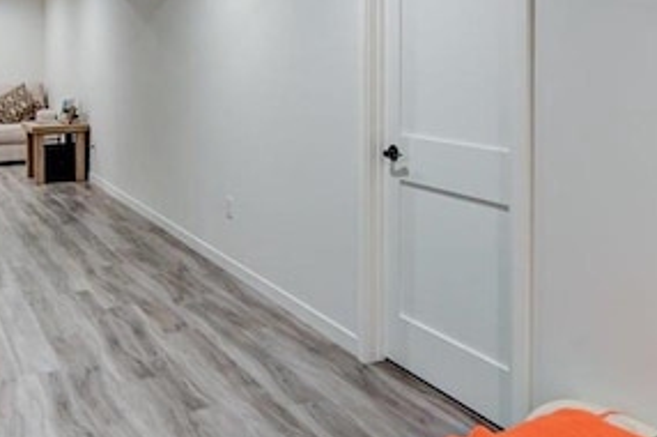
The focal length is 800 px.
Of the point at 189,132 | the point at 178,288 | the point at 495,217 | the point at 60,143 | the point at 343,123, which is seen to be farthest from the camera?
the point at 60,143

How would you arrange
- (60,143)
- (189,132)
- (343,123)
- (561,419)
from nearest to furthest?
(561,419), (343,123), (189,132), (60,143)

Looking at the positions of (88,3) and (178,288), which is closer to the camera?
(178,288)

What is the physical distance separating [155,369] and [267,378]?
0.53 m

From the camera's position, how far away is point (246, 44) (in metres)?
4.93

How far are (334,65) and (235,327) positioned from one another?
1471mm

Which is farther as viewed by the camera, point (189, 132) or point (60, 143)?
point (60, 143)

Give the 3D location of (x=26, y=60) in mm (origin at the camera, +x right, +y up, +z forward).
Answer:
(-4424, 2322, 11193)

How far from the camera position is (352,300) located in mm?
3956

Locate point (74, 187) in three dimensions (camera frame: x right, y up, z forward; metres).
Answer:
(-2.81, 0.35, 8.50)

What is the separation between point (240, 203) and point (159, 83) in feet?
6.22

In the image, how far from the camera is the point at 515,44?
2.92 metres

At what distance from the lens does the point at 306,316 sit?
4375 millimetres

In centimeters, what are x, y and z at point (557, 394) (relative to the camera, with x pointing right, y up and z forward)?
(76, -60, 287)

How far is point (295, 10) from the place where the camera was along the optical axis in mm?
4338

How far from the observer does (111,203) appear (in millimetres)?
7647

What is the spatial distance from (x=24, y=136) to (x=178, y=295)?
20.6ft

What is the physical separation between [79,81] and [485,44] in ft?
23.6

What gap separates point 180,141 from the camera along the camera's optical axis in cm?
611

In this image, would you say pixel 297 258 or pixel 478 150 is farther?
pixel 297 258

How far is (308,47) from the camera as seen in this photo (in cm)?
421

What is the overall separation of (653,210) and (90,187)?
7.00 m

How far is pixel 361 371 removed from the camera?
12.3 ft
